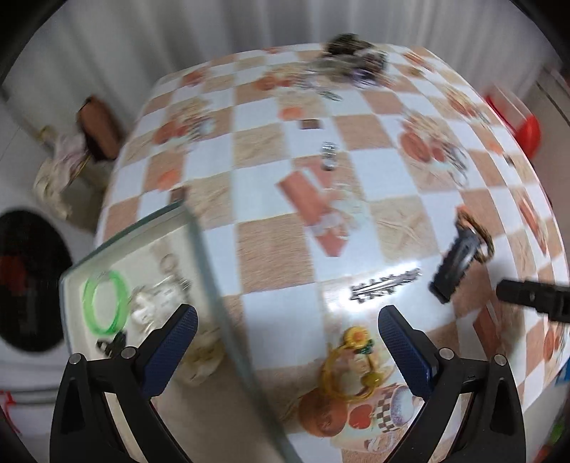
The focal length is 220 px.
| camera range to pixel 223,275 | 18.9 centimeters |
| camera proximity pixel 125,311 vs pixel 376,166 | pixel 125,311 |
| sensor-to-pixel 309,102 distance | 26.1 centimeters |
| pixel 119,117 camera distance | 53.6 centimeters |
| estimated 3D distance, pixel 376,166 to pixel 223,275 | 19.2 centimeters |
